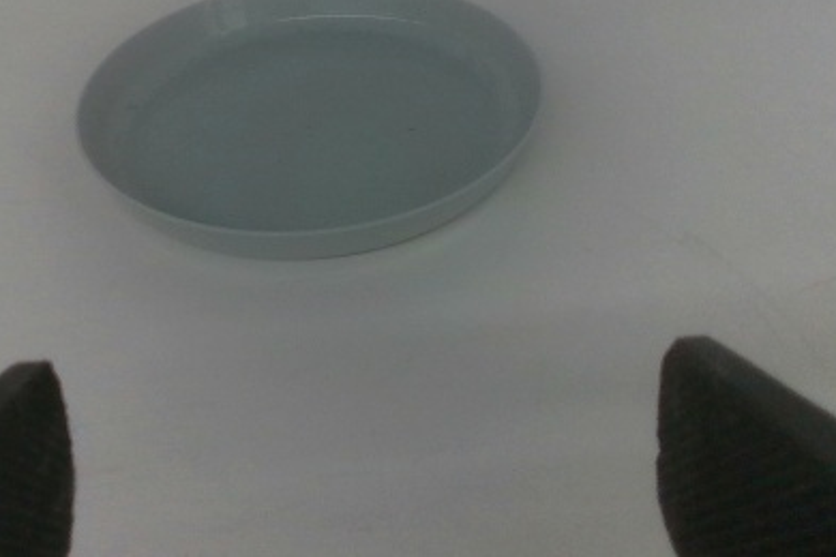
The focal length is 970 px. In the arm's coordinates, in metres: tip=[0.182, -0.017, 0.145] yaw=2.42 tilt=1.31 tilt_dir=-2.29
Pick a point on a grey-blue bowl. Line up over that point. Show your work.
Grey-blue bowl: at (309, 114)
Spot straight below the gripper: below the picture
Error right in the picture ≈ -0.018 m
Error up in the picture ≈ 0.266 m
Picture right, in the arm's axes = (cos(yaw), sin(yaw)) = (cos(2.42), sin(2.42)) = (-0.751, 0.661)
Picture up, in the arm's axes = (-sin(yaw), cos(yaw)) = (-0.661, -0.751)
Move = error right × picture right + error up × picture up = -0.018 × (-0.751, 0.661) + 0.266 × (-0.661, -0.751) = (-0.162, -0.212) m
Target = tip + move = (0.182, -0.017) + (-0.162, -0.212) = (0.020, -0.229) m
Distance to move = √((-0.162)² + (-0.212)²) = 0.267 m
Lined up already (within 0.02 m)? 0.267 ≥ 0.02, so no
